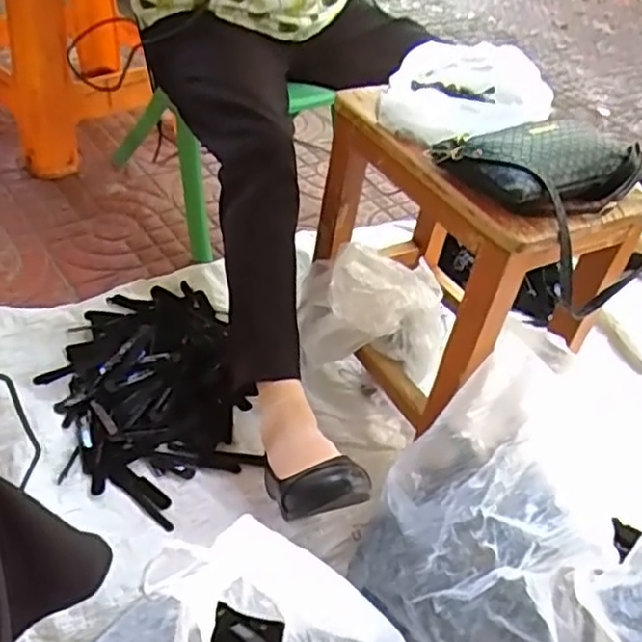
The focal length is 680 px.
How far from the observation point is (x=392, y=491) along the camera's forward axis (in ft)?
2.32

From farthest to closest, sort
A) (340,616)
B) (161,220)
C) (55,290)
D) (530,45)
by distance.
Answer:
(530,45)
(161,220)
(55,290)
(340,616)

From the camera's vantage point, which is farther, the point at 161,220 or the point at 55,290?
the point at 161,220

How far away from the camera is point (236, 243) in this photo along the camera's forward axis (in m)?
0.88

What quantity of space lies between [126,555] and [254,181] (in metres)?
0.45

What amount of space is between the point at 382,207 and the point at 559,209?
0.72m

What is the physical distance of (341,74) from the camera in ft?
3.55

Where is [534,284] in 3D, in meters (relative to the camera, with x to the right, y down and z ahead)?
(0.349, -0.059, 1.112)

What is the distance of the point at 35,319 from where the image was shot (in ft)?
3.01

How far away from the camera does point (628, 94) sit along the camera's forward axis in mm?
1830

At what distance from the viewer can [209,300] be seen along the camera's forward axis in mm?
1030

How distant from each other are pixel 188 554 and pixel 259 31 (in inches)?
30.05

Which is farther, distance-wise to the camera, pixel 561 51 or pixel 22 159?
pixel 561 51

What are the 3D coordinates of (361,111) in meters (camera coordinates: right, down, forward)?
(0.047, -0.241, 0.781)

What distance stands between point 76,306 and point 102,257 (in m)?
0.17

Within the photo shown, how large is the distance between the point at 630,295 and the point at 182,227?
77.1 centimetres

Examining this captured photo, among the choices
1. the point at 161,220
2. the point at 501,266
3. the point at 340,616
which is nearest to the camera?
the point at 340,616

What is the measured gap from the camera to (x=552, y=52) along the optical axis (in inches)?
78.23

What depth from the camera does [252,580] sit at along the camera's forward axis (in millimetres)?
524

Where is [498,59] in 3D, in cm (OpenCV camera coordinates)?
(20.6, -30.3, 78.8)

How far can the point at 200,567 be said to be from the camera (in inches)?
20.11

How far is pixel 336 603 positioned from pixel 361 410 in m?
0.39

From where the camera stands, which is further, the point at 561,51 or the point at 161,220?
the point at 561,51
